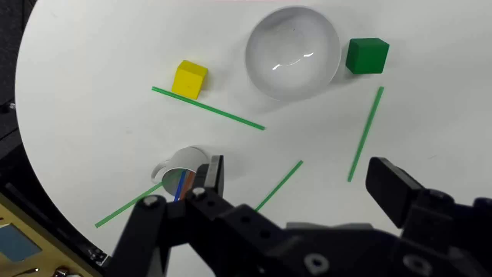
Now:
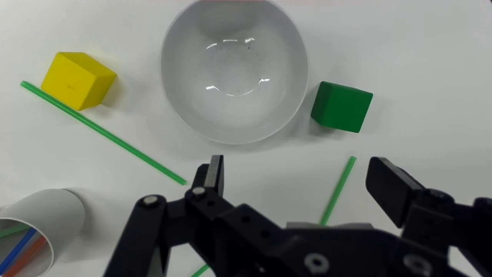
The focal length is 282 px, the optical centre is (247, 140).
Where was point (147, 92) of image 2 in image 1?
[229, 75]
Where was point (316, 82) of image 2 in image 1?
[347, 40]
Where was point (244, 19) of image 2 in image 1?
[290, 14]
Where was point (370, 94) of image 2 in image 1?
[387, 45]
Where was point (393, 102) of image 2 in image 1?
[408, 40]
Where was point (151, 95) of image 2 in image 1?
[232, 76]
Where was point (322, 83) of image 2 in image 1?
[351, 41]
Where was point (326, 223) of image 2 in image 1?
[367, 135]
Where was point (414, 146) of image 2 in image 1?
[428, 69]
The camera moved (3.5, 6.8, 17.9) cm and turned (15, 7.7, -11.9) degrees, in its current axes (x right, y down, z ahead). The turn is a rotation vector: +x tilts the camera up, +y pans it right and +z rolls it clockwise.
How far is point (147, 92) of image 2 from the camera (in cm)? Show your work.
Match in image 1: (229, 75)
Lens distortion: small
Without the rotation = (229, 75) rotated by (-15, -7.7, 11.9) degrees = (198, 143)
Disparity in x = 198 - 147 = 51 px
Pixels from centre = 198 - 247 = -49 px
Depth = (focal length * move right - pixels from centre * move ahead) / disparity = (282 * 3.5 - (-49) * 17.9) / 51 = (987 - (-877.1)) / 51 = 1864.1 / 51 = 36.6 cm
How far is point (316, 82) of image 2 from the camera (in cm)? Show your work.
Match in image 1: (347, 40)
Lens distortion: small
Without the rotation = (347, 40) rotated by (-15, -7.7, 11.9) degrees = (312, 136)
Disparity in y = 136 - 82 = 54 px
Pixels from centre = 136 - 140 = -4 px
Depth = (focal length * move down - pixels from centre * move ahead) / disparity = (282 * 6.8 - (-4) * 17.9) / 54 = (1917.6 - (-71.6)) / 54 = 1989.2 / 54 = 36.8 cm
